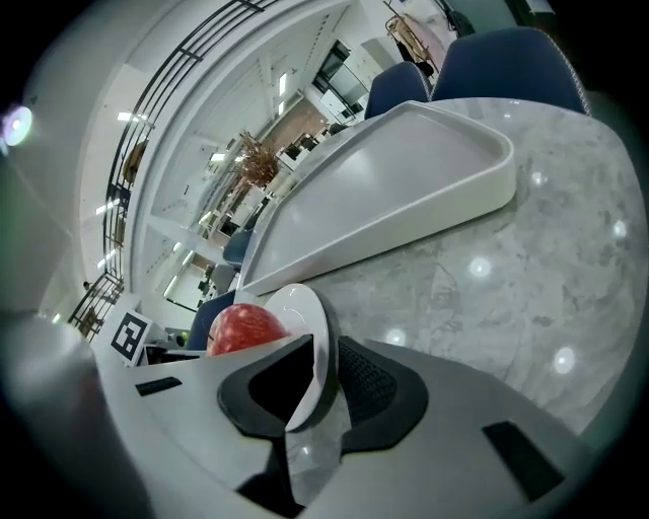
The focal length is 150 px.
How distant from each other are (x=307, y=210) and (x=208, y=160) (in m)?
4.769

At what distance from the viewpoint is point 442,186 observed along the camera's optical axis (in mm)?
91

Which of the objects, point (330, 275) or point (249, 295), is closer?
point (330, 275)

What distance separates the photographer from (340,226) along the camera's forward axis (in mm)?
169

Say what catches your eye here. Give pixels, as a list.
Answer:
- apple (243, 328)
- plate (308, 324)

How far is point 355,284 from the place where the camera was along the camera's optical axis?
129 mm

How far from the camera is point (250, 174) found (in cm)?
49.5

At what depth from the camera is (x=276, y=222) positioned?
14.83 inches

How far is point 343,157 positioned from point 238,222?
2771 mm

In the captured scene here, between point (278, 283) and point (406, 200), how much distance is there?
7.08 inches

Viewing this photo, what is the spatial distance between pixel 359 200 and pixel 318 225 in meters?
0.067

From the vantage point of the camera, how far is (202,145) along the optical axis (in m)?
2.315

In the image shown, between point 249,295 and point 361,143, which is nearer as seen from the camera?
point 361,143

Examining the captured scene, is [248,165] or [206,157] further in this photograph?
[206,157]

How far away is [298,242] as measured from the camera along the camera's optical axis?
230mm

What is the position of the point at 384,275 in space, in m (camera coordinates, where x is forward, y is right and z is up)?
(0.112, 0.045, -0.009)

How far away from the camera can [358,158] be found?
0.216 metres

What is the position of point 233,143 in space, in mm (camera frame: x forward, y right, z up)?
(1734, -1364, 1786)
